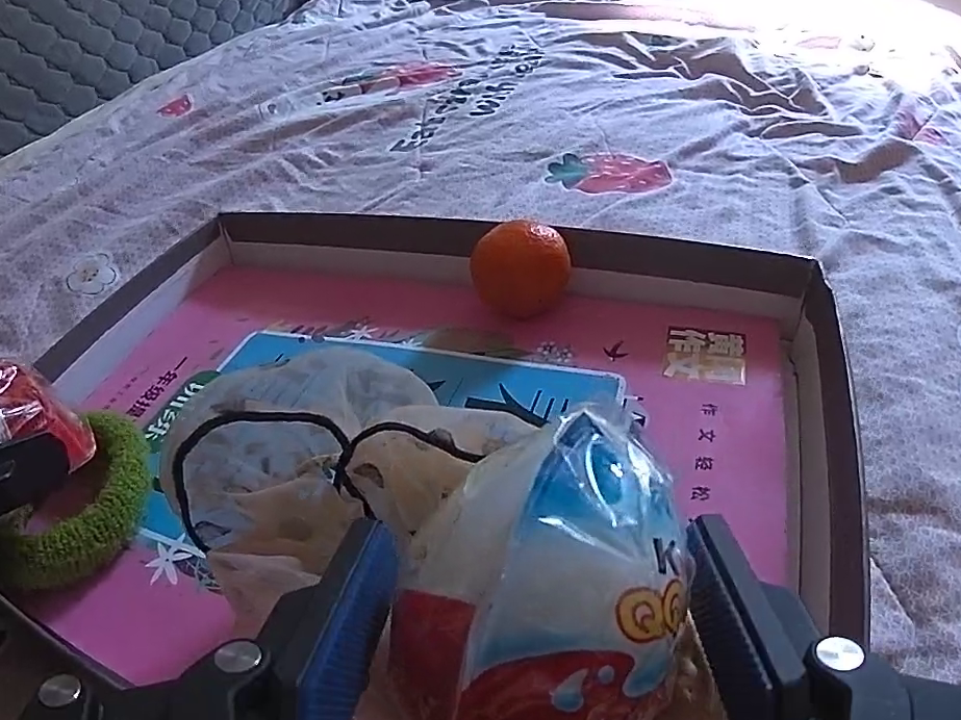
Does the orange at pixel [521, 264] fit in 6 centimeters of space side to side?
yes

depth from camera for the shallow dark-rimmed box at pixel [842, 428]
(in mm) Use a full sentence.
The distance from the camera to the shallow dark-rimmed box at pixel [842, 428] is 172 millimeters.

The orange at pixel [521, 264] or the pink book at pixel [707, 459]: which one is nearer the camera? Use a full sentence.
Depth-wise, of the orange at pixel [521, 264] and the pink book at pixel [707, 459], the nearer is the pink book.

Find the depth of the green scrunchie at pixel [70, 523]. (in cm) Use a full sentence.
The distance between the lens and the green scrunchie at pixel [70, 523] is 15.6 centimeters.

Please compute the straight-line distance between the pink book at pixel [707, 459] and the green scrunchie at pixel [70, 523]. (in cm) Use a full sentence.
As the crow flies, the pink book at pixel [707, 459] to the green scrunchie at pixel [70, 523] is 20.5 centimeters.

